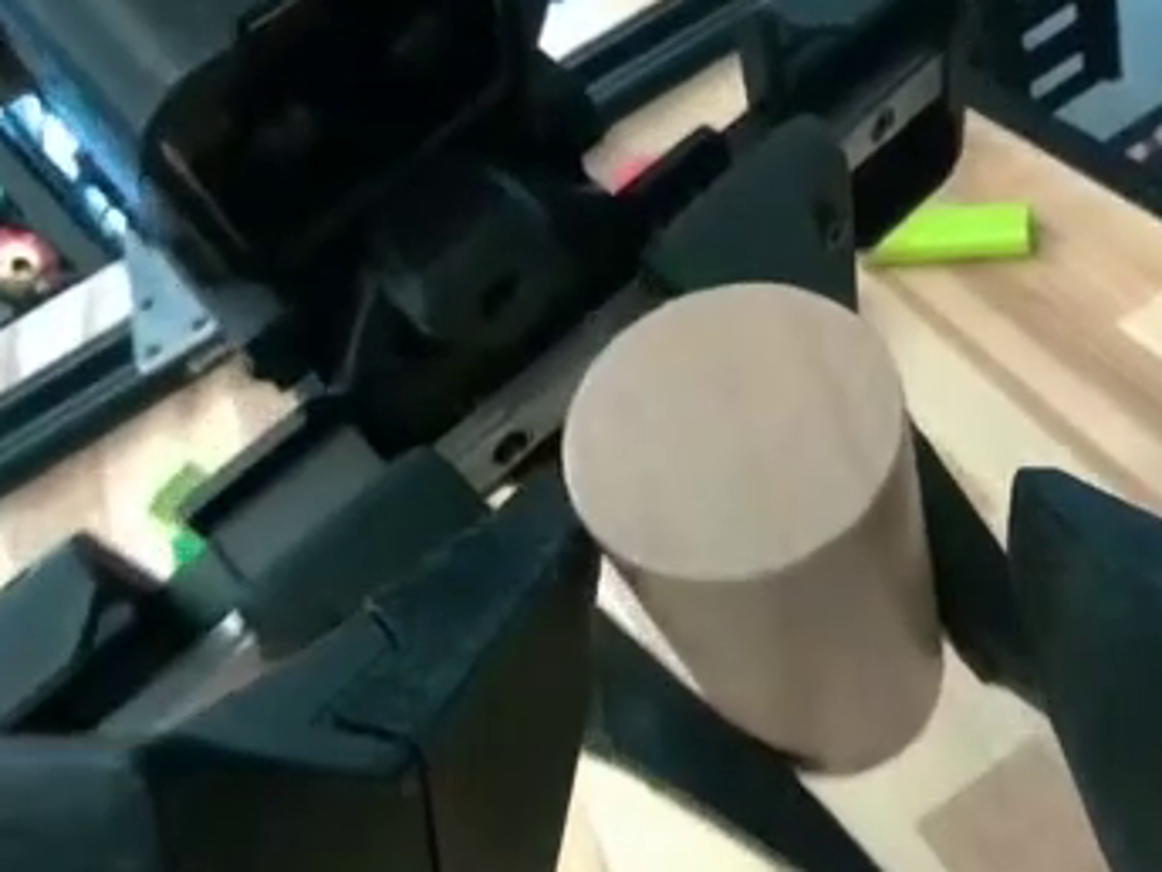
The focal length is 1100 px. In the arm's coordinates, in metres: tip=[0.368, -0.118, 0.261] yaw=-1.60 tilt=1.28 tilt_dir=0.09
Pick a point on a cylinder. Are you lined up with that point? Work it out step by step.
Cylinder: at (758, 528)
Where the gripper would land if lowered vertically: (804, 525)
Gap right in the picture ≈ 0.000 m
Gap up in the picture ≈ -0.015 m
Picture right, in the arm's axes = (cos(yaw), sin(yaw)) = (cos(-1.60), sin(-1.60)) = (-0.029, -1.000)
Picture up, in the arm's axes = (-sin(yaw), cos(yaw)) = (1.000, -0.029)
Move = gap right × picture right + gap up × picture up = 0.000 × (-0.029, -1.000) + (-0.015) × (1.000, -0.029) = (-0.015, 0.000) m
Goal = tip + move = (0.368, -0.118) + (-0.015, 0.000) = (0.353, -0.118) m
Distance to move = √((-0.015)² + 0.000²) = 0.015 m
Lined up (within 0.02 m)? 0.015 < 0.02, so yes
